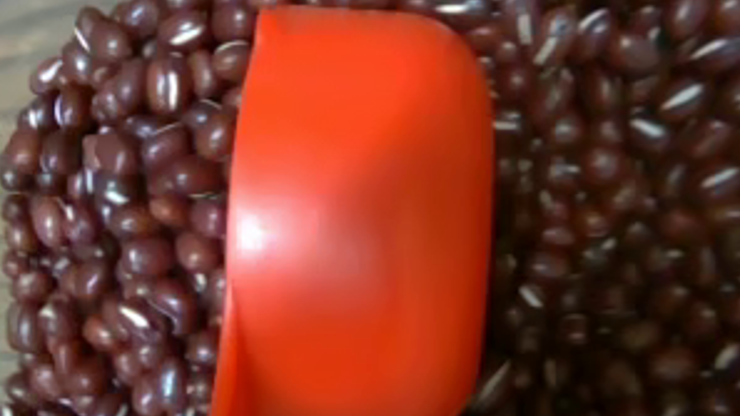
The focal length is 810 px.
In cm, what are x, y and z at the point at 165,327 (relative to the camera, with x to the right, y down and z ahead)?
(-3.4, 2.0, 12.9)

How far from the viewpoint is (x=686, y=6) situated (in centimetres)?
13.2

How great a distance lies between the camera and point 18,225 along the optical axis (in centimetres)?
13.7

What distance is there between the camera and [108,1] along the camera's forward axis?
6.62 inches

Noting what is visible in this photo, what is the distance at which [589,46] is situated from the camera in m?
0.13

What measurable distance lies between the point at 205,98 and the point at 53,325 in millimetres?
47

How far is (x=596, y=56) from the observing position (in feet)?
0.43

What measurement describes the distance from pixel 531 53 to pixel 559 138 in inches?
0.55

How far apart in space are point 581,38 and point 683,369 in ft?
0.17

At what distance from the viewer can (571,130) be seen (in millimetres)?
130

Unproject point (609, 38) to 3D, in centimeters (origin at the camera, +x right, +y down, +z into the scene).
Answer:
(3.5, -2.6, 13.2)

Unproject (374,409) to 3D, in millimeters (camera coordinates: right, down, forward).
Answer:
(0, 24, 98)

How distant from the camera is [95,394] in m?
0.13

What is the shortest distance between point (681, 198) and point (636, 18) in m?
0.03

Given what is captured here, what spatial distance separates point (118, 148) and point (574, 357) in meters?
0.08

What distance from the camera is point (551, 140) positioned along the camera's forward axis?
13.0 cm

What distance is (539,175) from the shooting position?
0.424 ft

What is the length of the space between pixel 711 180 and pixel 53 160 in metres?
0.10

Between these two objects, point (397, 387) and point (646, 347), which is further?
point (646, 347)
